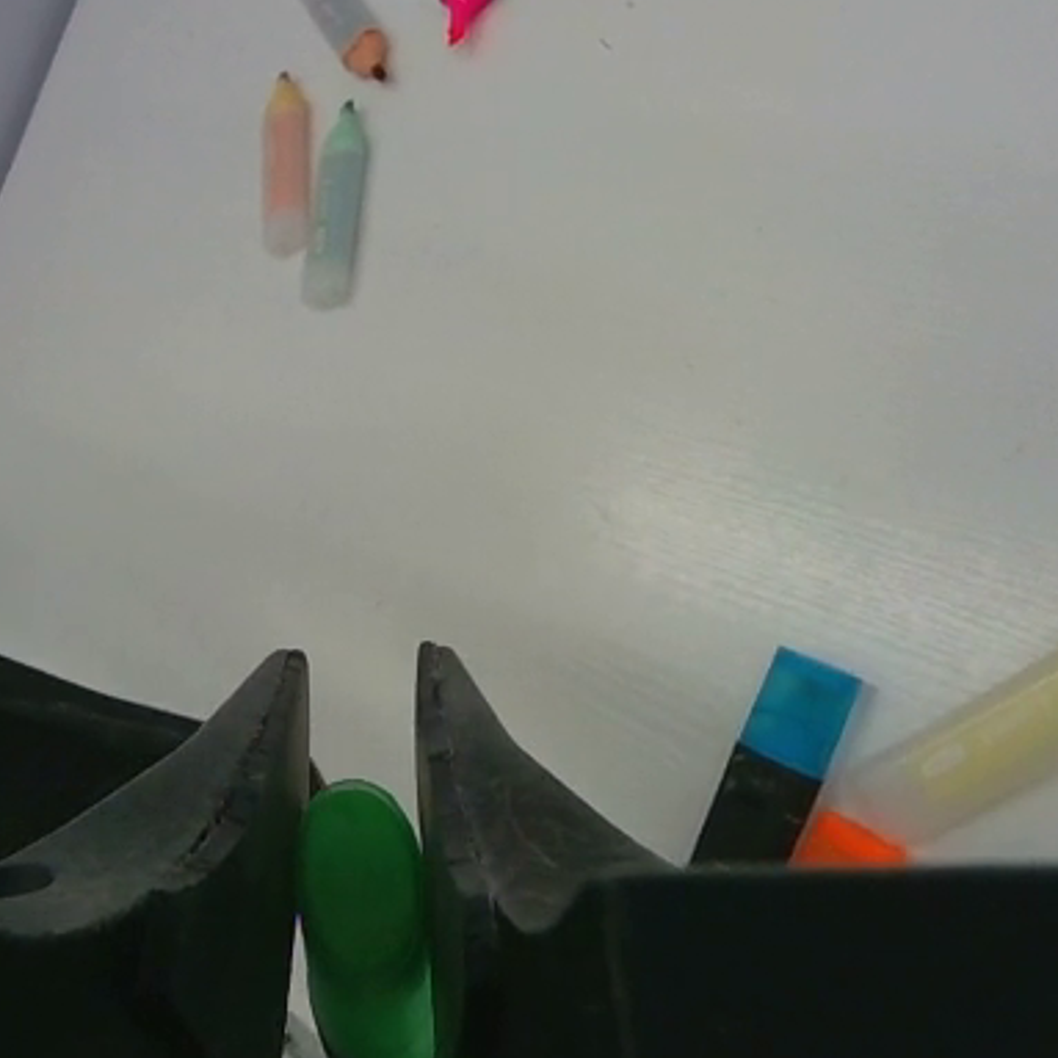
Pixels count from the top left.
Q1. To grasp the blue cap at (805,697), what opening width is needed? Roughly is fine.
A1. 26 mm

Q2. At what distance from the camera does the blue cap at (805,697) appear? Roughly is fine.
A2. 317 mm

Q3. I want to know how far the orange cap at (835,841) is from the camera. Roughly is fine.
A3. 306 mm

